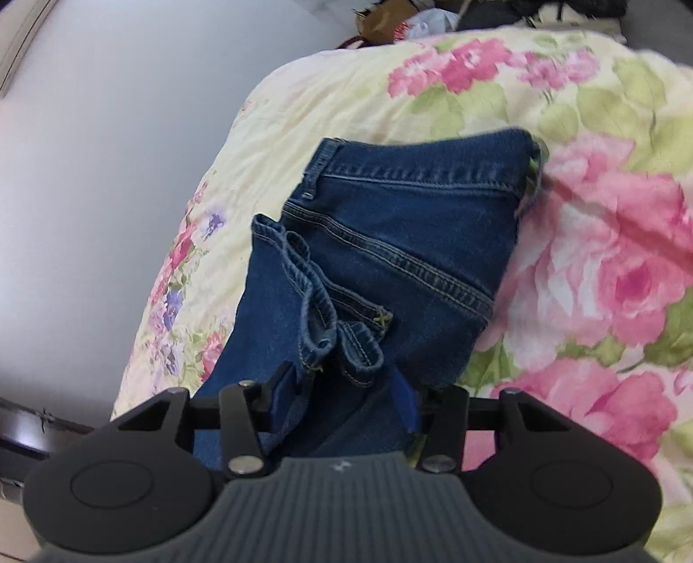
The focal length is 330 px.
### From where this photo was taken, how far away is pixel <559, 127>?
161 mm

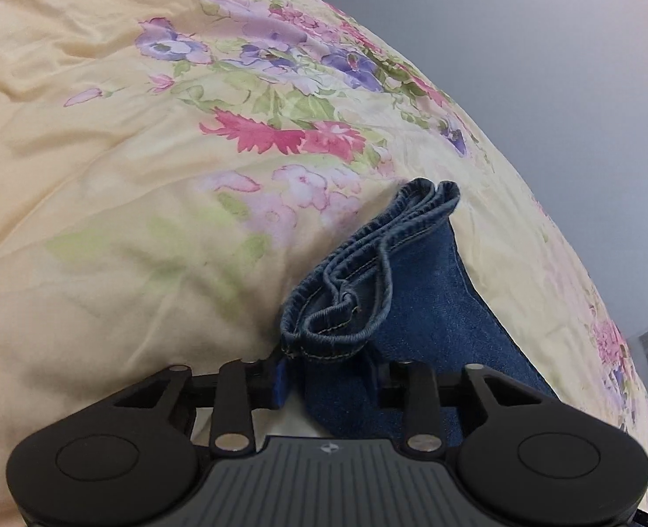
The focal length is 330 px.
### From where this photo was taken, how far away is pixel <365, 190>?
196 mm

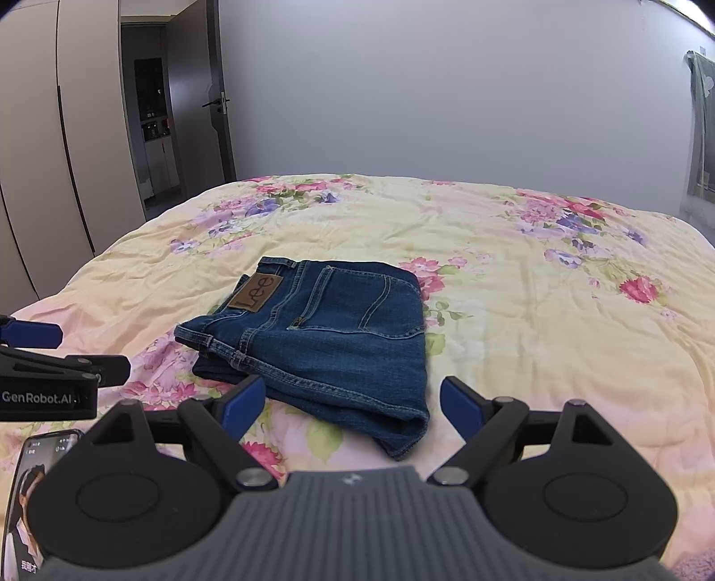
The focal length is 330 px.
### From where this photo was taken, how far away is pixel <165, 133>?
3862 mm

